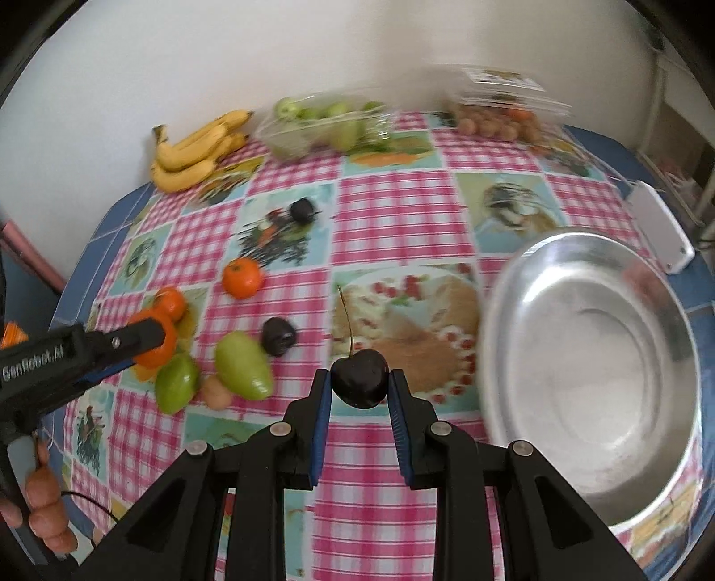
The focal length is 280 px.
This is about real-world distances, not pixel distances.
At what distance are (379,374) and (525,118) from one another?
1.318 feet

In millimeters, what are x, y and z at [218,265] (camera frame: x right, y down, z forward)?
(-147, -44, 264)

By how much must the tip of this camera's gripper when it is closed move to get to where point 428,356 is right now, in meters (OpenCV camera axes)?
(0.048, -0.003, 0.052)

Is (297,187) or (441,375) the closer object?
(441,375)

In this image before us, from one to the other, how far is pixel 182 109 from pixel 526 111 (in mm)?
584

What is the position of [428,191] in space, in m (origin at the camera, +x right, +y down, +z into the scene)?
(0.074, -0.118, 0.257)

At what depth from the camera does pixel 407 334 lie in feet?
0.63

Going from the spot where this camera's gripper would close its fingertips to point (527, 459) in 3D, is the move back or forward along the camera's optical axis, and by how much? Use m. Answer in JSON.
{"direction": "back", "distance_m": 0.074}

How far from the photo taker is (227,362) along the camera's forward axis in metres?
0.17

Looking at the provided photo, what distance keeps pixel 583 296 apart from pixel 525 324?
69mm

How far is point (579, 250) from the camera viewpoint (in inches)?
6.75

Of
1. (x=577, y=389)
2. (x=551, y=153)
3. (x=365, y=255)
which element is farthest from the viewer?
(x=551, y=153)

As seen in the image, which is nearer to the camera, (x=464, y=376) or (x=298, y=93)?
(x=464, y=376)

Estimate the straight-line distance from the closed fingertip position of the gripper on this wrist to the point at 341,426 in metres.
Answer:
0.06

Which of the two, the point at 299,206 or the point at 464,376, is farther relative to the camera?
the point at 299,206

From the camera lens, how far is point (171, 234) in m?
0.32

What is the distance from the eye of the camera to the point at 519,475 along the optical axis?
0.165 ft

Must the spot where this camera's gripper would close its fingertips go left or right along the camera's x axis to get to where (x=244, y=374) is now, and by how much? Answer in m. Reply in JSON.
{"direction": "left", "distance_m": 0.075}

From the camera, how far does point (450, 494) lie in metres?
0.05

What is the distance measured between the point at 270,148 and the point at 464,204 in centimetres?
25.5

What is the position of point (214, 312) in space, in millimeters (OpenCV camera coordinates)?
(-134, 5, 235)

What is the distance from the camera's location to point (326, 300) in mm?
217

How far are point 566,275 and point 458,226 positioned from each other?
0.11 metres

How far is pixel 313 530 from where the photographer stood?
134 mm

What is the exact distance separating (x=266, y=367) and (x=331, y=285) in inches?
3.35

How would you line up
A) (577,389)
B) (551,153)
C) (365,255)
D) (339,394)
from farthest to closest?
(551,153) > (365,255) > (577,389) > (339,394)

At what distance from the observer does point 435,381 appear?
0.17 meters
